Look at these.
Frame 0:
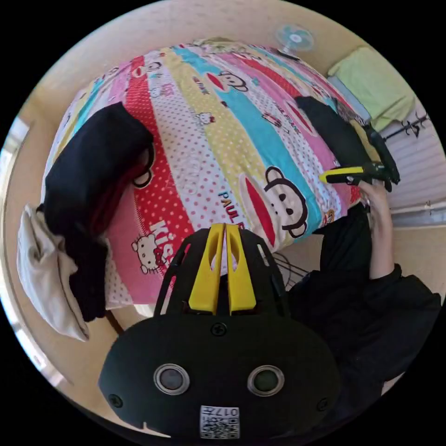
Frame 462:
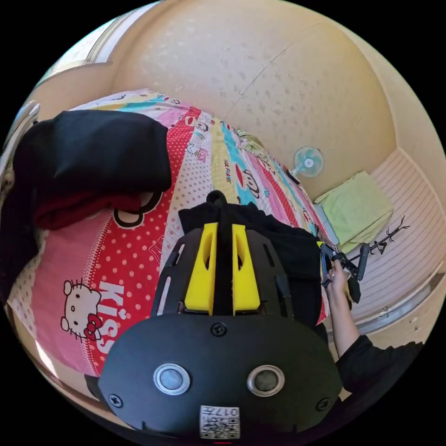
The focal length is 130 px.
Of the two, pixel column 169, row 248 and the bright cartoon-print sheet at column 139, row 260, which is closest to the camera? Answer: The bright cartoon-print sheet at column 139, row 260
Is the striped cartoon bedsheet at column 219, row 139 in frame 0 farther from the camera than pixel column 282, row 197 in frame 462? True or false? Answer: False
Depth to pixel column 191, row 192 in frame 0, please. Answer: 30.0 cm
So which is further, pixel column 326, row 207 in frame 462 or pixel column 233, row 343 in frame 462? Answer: Pixel column 326, row 207 in frame 462
